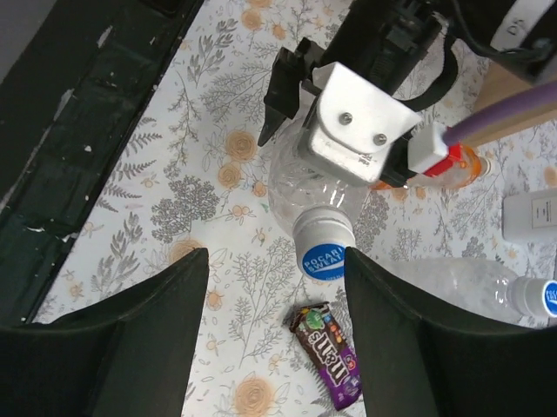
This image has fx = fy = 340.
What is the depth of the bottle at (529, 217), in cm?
53.1
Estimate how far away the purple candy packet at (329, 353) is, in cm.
42.9
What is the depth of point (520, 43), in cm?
16.6
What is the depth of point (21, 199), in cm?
32.7
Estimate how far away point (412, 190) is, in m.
0.502
